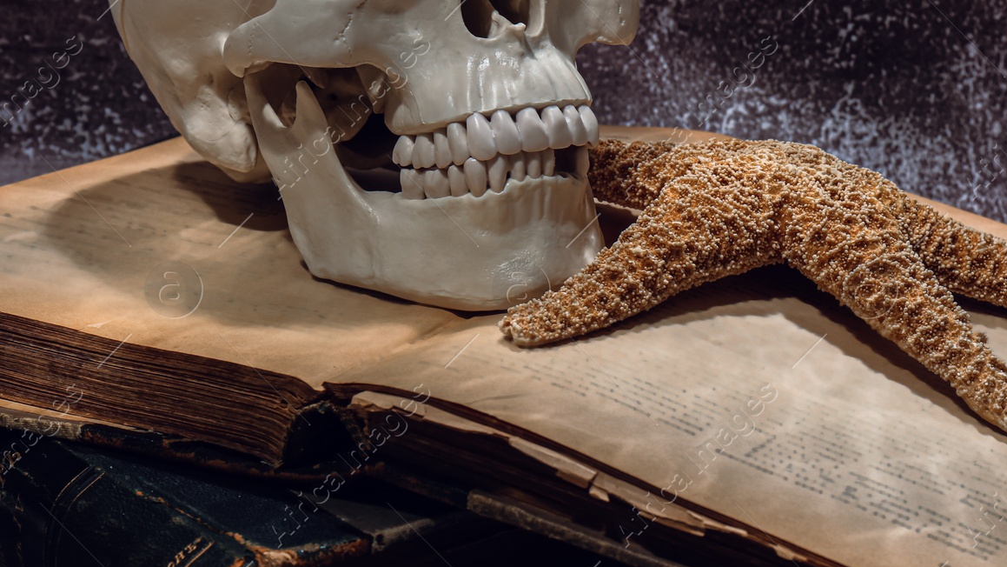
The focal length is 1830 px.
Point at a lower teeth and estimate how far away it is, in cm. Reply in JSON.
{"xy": [491, 173], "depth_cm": 56.3}
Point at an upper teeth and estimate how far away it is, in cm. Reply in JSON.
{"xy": [493, 150], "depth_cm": 55.8}
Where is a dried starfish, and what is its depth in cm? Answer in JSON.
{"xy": [824, 246], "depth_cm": 56.1}
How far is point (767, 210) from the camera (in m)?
0.57
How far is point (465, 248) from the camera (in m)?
0.57
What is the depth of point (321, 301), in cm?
59.0
